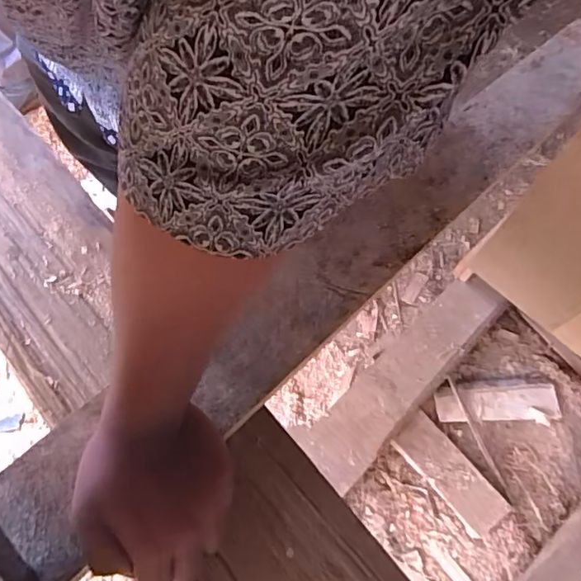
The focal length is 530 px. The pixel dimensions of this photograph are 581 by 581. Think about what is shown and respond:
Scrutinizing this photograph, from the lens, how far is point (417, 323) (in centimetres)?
131.7

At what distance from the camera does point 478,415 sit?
4.200 ft

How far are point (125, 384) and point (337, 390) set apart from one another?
951mm

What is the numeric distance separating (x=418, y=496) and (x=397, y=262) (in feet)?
2.633

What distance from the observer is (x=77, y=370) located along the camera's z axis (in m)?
0.467

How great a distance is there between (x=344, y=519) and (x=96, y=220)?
1.164 feet

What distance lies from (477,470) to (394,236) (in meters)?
0.842

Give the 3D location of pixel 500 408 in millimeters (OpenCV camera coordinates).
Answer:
(454, 251, 1301)

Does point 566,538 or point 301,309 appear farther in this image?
point 566,538

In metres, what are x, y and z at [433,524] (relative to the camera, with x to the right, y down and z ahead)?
(0.276, 0.458, 1.189)

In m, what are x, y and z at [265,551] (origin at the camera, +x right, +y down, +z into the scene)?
(-0.023, 0.201, 0.448)

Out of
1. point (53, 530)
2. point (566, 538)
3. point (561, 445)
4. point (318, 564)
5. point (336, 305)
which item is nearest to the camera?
point (53, 530)

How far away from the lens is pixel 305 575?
0.445m

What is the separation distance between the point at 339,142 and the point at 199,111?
50 millimetres

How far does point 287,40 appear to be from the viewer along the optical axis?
0.151 m

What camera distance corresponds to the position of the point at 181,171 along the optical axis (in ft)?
0.656

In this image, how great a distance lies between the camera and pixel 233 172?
193mm

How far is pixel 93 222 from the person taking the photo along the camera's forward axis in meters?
0.527

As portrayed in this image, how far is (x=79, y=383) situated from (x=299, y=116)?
1.226ft

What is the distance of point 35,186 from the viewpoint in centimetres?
53.1

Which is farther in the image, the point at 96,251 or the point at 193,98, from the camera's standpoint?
the point at 96,251

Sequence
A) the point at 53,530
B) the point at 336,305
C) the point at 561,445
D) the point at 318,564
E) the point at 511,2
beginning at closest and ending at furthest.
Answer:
the point at 511,2 < the point at 53,530 < the point at 318,564 < the point at 336,305 < the point at 561,445

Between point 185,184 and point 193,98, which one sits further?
point 185,184
